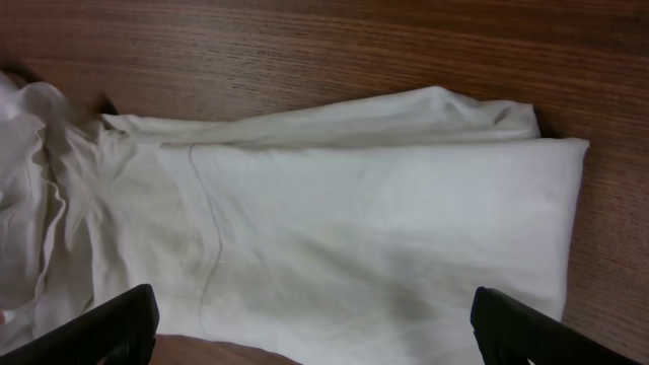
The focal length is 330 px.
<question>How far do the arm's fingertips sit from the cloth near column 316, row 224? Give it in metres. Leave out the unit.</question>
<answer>0.103</answer>
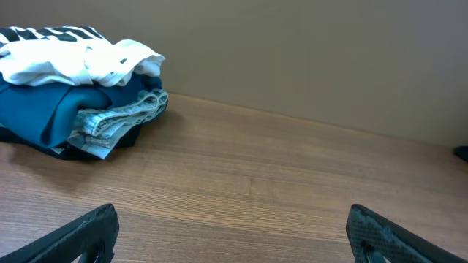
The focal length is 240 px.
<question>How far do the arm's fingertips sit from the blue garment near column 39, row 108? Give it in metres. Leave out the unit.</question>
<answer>0.278</answer>
